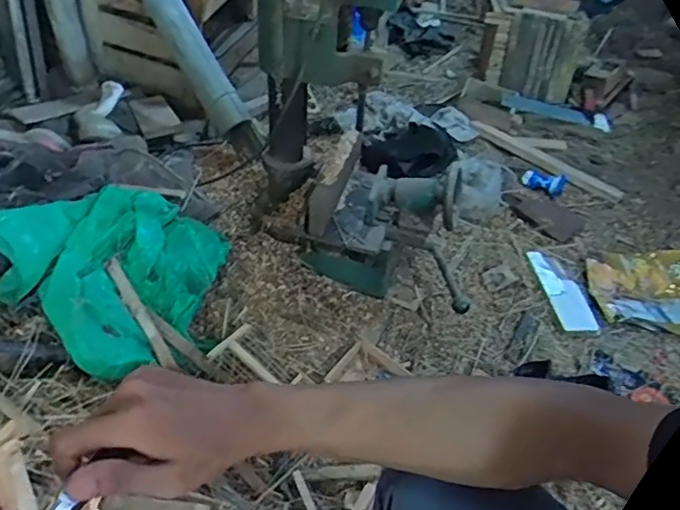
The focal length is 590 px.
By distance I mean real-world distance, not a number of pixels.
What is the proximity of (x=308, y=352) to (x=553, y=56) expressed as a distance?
4.450 ft

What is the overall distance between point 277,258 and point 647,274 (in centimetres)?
80.5

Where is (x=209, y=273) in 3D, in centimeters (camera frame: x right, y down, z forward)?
(-23.1, 3.3, 103.8)

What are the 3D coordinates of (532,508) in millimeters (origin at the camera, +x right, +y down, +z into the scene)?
(139, 183, 426)

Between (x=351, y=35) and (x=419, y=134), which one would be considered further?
(x=419, y=134)

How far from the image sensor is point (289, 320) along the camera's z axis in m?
1.056

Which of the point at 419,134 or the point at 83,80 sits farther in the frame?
the point at 83,80

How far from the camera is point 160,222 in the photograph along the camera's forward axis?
1038mm

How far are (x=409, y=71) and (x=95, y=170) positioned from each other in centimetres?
109.9

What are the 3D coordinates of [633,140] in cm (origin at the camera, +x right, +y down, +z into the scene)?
(88.8, -34.8, 180.8)

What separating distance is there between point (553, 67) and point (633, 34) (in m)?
0.517

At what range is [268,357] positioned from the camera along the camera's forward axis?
980mm

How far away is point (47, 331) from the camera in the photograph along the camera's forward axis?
88.1 centimetres

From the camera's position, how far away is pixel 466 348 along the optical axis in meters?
1.103

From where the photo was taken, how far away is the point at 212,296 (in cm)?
110.4

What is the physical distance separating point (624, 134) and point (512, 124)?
1.257 feet

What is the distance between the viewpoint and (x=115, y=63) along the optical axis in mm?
1658

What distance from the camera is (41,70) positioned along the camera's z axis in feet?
5.077

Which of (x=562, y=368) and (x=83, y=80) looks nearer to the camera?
(x=562, y=368)

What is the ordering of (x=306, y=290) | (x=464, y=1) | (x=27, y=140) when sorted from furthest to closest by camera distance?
(x=464, y=1) → (x=27, y=140) → (x=306, y=290)

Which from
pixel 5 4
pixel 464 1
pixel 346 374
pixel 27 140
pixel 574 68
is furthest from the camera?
pixel 464 1

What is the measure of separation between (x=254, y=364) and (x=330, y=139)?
663 millimetres

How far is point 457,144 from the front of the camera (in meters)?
1.596
